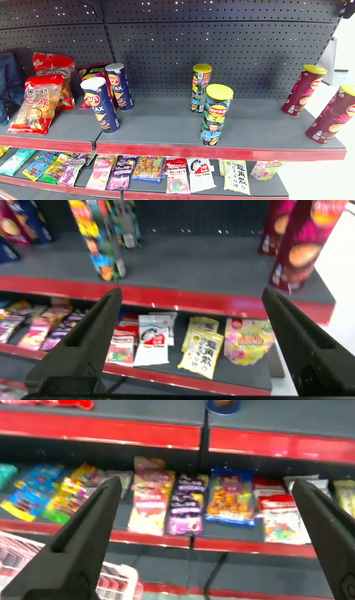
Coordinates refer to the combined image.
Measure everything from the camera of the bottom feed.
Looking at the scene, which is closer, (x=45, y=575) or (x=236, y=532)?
(x=45, y=575)

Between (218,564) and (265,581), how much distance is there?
23.2 centimetres

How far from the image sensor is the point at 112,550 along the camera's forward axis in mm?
1036

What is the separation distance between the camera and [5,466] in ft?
2.77

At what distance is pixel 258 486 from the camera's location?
80.5 cm

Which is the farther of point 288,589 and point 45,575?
point 288,589

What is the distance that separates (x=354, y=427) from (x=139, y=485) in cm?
61.1

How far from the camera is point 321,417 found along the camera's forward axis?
15.44 inches

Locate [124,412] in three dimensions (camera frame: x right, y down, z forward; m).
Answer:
(-0.094, -0.158, 0.397)

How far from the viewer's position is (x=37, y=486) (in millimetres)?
794

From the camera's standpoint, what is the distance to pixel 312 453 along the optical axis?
37.2cm

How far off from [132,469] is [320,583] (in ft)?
3.33

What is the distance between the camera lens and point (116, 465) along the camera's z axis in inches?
34.81

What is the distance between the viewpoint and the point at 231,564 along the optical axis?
3.378ft

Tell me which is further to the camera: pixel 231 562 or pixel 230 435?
pixel 231 562

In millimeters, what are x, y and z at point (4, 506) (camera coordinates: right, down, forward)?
(-567, 19, 763)

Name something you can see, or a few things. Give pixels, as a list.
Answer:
- cart [121, 583]

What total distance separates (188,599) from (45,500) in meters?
0.73
